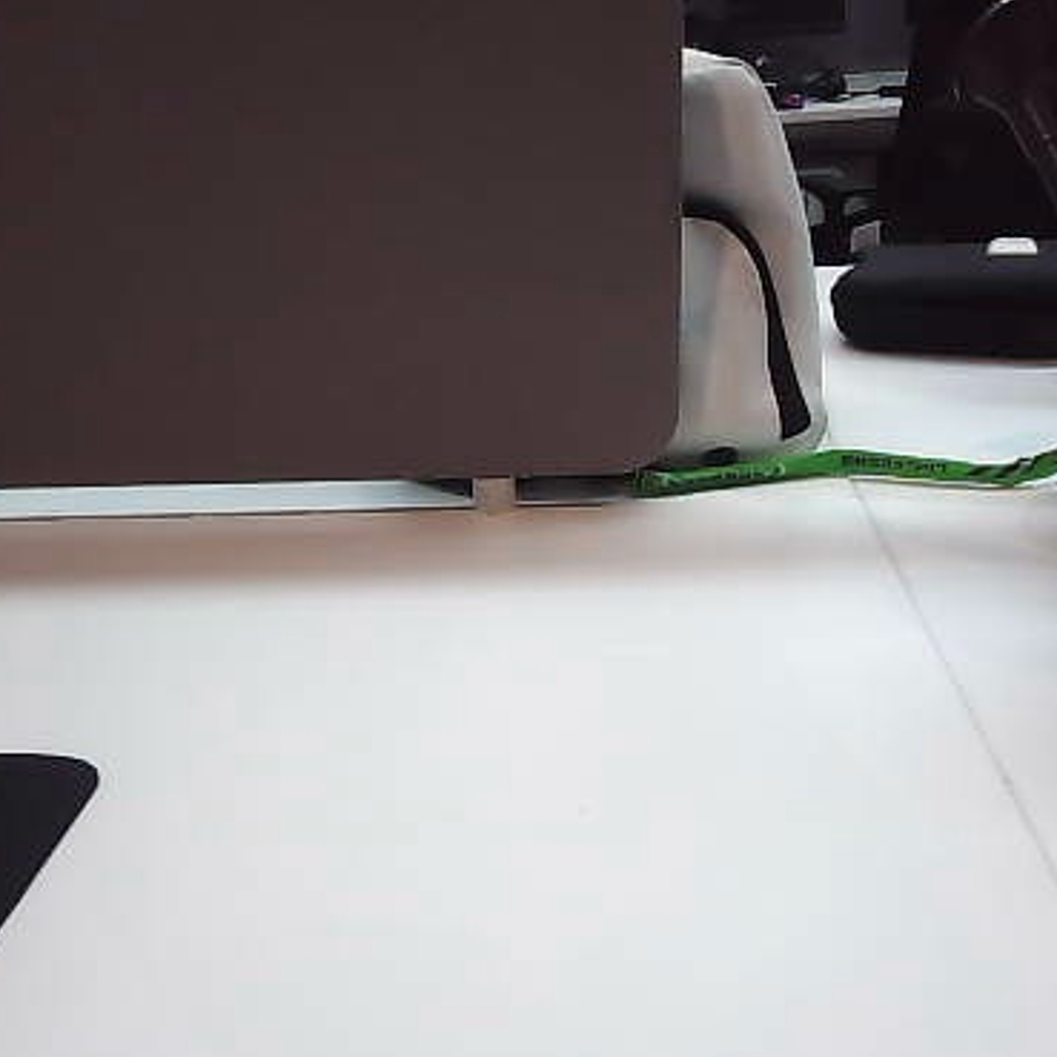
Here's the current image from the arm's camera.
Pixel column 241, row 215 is 15.7 cm above the work surface.
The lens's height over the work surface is 23.8 cm.
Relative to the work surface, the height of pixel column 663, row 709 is 0.0 cm.
